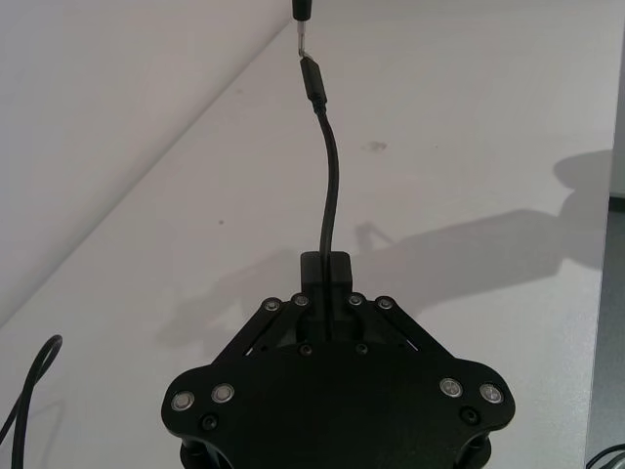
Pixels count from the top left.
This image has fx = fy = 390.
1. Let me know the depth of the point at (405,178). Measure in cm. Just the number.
39.4
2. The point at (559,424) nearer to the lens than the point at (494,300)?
yes
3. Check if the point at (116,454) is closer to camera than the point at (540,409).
no
